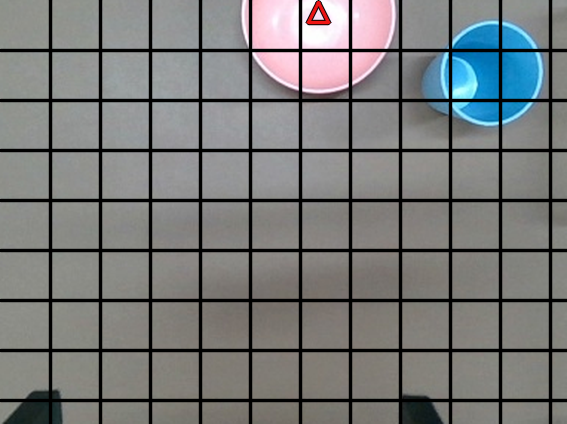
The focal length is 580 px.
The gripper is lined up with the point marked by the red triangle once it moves 56 mm right and 189 mm up.
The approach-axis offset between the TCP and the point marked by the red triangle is 400 mm.
